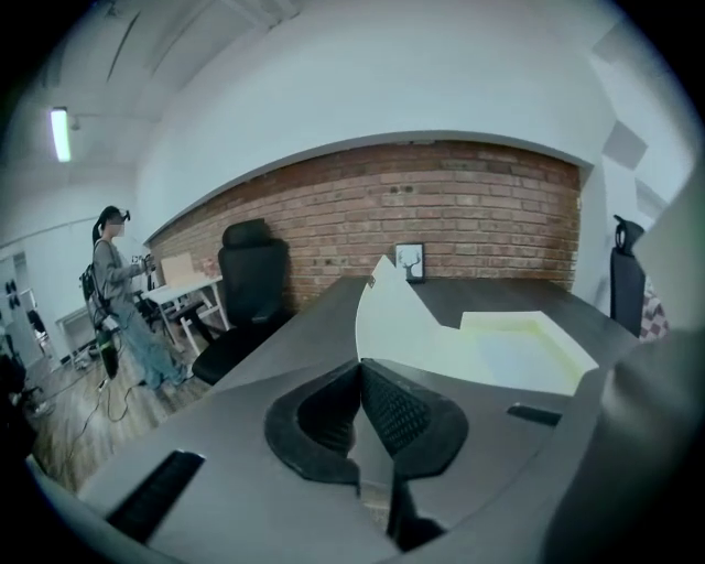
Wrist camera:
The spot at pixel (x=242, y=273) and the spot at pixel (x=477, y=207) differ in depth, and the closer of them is the spot at pixel (x=477, y=207).
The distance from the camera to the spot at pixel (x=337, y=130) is 23 in.
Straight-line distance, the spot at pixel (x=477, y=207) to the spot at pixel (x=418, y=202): 11 in.
